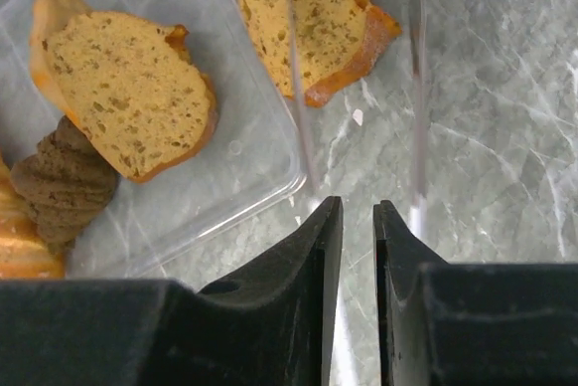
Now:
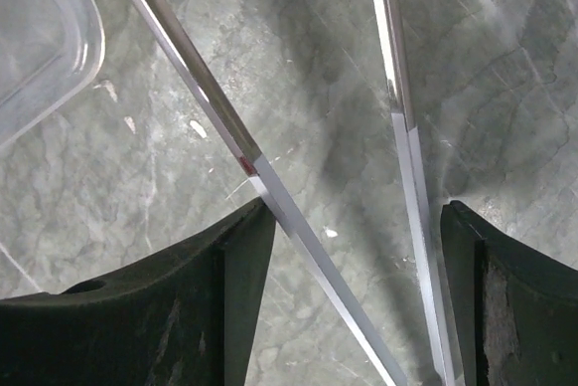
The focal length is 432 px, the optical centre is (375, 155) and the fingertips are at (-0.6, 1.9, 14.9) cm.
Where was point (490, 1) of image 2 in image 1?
[504, 160]
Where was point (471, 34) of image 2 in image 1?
[495, 175]
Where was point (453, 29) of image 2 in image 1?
[486, 173]
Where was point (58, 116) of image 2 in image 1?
[253, 215]
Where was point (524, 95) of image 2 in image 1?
[524, 206]
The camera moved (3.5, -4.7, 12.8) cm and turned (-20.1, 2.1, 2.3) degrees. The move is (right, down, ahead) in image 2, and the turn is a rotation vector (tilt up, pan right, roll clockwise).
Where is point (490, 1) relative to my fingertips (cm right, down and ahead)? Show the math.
Match in image 1: (504, 160)
Lens distortion: small
With the camera's turn undone = (504, 160) rotated by (20.1, -2.1, -2.3) degrees = (491, -2)
Shift in y = -2 - 1 = -3 px, too small to triangulate
Depth ≈ 13.0 cm
Right of the camera = (x - centre x) · depth / focal length = (490 - 375) · 13.0 / 432 = 3.5 cm
Down from the camera = (y - centre y) · depth / focal length = (1 - 155) · 13.0 / 432 = -4.6 cm
Offset = (right, down, depth) - fingertips = (3.5, -4.6, 13.0) - (-0.6, 1.9, 14.9) = (4.1, -6.5, -1.9) cm
Is that point where the fingertips would close? no
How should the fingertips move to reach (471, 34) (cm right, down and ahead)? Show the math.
Match in image 1: (495, 175)
Lens distortion: small
With the camera's turn undone = (495, 175) rotated by (20.1, -2.1, -2.3) degrees = (481, 15)
Shift in y = 15 - 34 = -19 px
Pixels from centre = 15 - 155 = -140 px
Depth = (focal length · move down - pixels from centre · move ahead) / shift = (432 · (-4.7) - (-140) · 12.8) / (-19) = (-2030.4 - (-1792)) / (-19) = -238.4 / (-19) = 12.5 cm
Right of the camera = (x - centre x) · depth / focal length = (471 - 375) · 12.5 / 432 = 2.8 cm
Down from the camera = (y - centre y) · depth / focal length = (34 - 155) · 12.5 / 432 = -3.5 cm
Offset = (right, down, depth) - fingertips = (2.8, -3.5, 12.5) - (-0.6, 1.9, 14.9) = (3.4, -5.4, -2.4) cm
Is that point where the fingertips would close? no
